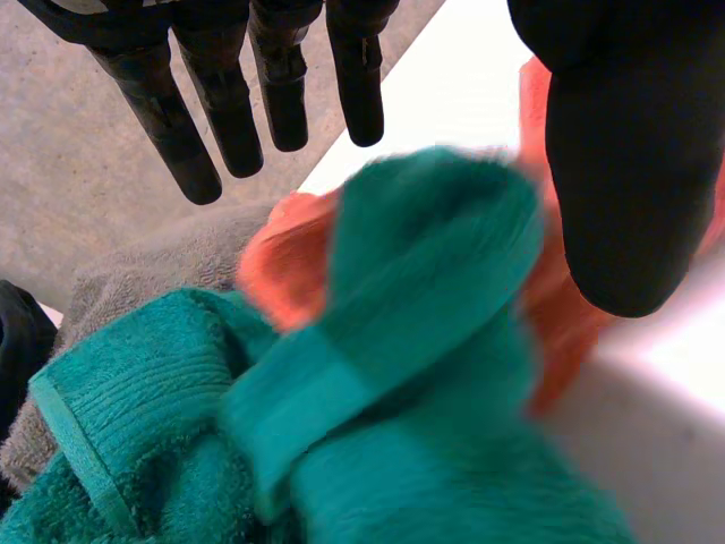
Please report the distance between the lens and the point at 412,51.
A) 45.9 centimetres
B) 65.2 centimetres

B

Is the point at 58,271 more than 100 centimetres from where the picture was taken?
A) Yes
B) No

B

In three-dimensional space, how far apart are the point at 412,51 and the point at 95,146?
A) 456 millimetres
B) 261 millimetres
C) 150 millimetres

A

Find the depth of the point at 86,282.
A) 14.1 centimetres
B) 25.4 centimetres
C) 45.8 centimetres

B

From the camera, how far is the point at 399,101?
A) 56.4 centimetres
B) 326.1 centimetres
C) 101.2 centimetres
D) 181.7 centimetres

A

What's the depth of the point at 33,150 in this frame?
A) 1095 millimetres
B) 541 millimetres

B

